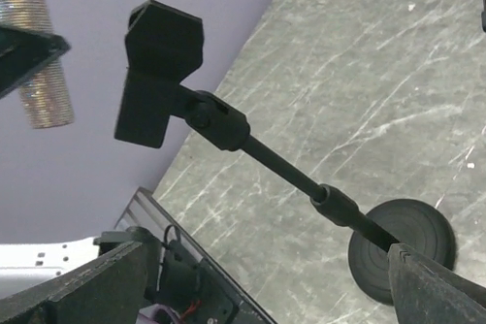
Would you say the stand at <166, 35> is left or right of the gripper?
Left.
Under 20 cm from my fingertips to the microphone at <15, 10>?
Nope.
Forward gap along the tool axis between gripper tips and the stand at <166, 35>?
0.099 m.
